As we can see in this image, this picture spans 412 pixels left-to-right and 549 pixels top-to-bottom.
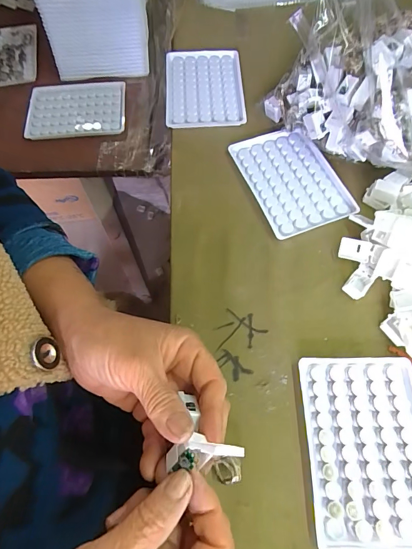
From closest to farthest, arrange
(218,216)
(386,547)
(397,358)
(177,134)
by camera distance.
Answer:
1. (386,547)
2. (397,358)
3. (218,216)
4. (177,134)

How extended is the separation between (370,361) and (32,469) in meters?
0.27

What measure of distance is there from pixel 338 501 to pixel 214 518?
0.372ft

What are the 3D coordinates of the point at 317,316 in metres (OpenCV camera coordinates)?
(0.101, 0.037, 0.328)

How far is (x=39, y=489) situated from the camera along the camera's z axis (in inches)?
10.91

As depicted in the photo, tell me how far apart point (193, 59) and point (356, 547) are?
51.7 centimetres

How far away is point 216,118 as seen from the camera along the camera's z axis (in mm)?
413

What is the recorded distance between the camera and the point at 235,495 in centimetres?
27.7

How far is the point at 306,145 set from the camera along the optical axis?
1.291 ft

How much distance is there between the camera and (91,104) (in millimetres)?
480

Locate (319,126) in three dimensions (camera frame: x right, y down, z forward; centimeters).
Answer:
(11.7, -15.4, 36.1)

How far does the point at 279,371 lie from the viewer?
0.31 meters

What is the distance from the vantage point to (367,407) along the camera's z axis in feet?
0.96

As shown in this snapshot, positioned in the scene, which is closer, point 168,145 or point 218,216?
point 218,216

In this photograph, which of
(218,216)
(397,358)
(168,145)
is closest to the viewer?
(397,358)

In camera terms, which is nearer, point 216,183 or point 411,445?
point 411,445

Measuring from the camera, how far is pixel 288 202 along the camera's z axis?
1.210ft

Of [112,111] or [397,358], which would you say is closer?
[397,358]

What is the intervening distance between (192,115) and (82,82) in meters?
0.20

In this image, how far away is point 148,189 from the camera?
1.11 metres

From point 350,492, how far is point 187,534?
0.12m

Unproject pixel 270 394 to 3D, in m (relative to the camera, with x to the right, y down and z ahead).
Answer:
(0.053, 0.098, 0.303)

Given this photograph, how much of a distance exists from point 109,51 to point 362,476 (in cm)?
55.0
